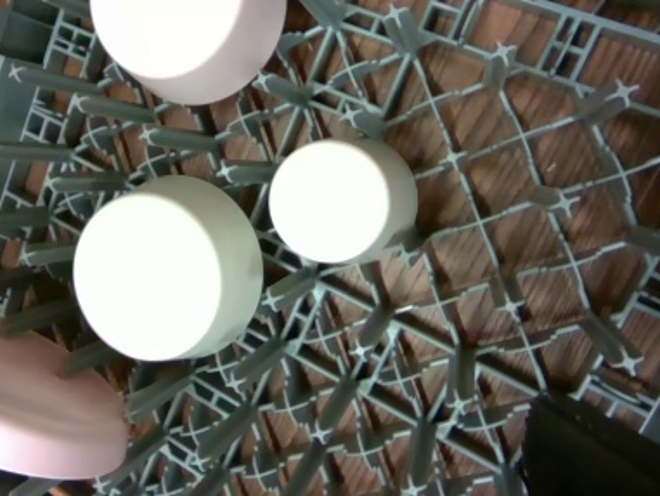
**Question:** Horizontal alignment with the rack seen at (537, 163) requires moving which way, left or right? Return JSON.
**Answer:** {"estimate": "right"}

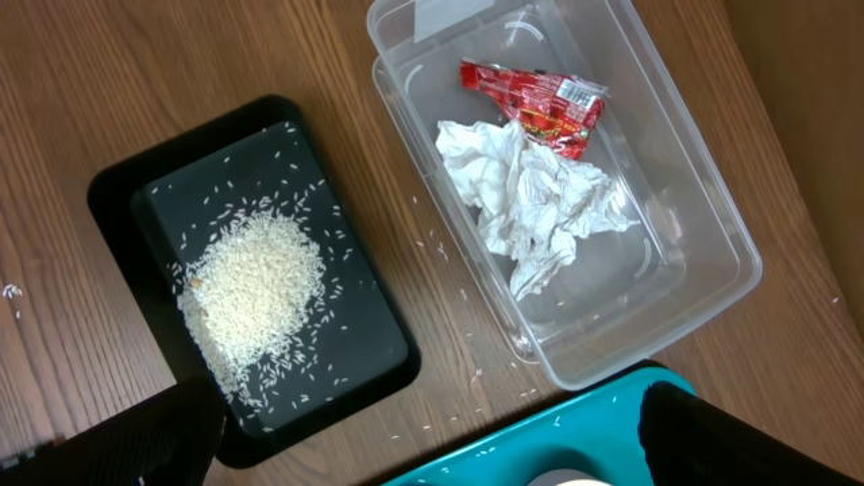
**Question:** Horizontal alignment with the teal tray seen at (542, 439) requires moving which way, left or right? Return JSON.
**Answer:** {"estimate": "right"}

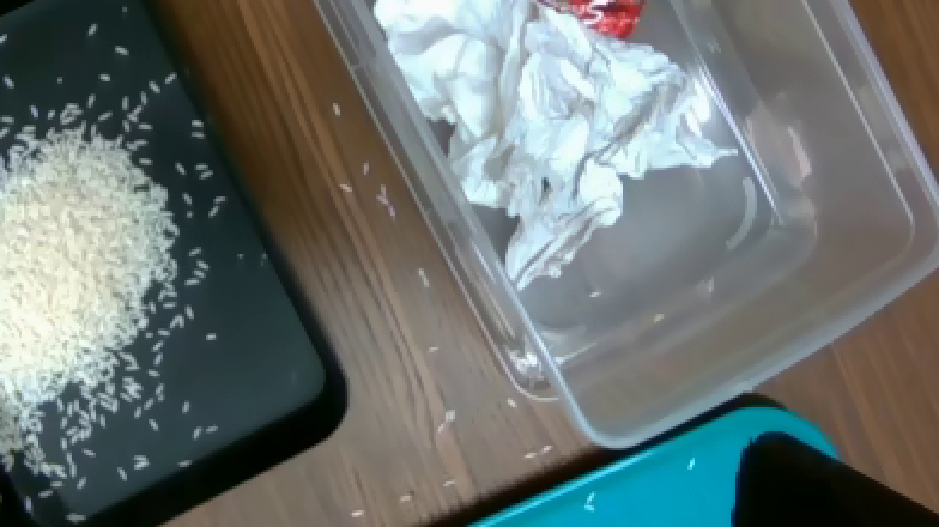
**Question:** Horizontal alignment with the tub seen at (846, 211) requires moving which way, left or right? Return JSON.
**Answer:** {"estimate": "right"}

